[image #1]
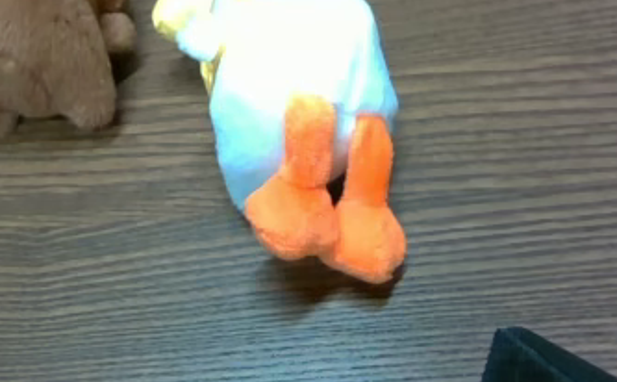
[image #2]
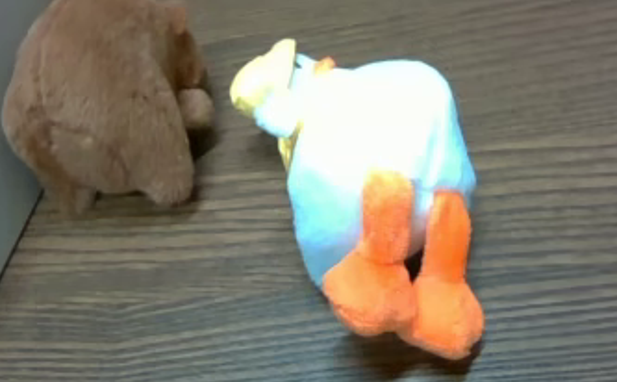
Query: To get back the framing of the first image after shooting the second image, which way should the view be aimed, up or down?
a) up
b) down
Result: b
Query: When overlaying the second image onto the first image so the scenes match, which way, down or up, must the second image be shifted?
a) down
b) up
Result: b
